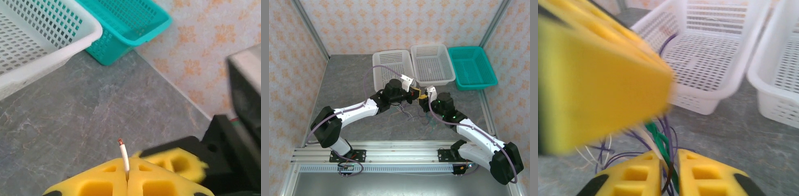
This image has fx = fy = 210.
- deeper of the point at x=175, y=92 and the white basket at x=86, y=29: The point at x=175, y=92.
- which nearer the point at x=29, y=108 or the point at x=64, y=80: The point at x=29, y=108.
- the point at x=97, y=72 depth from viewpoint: 449 millimeters.
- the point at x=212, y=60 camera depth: 567 millimeters.
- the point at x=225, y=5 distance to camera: 496 millimeters.
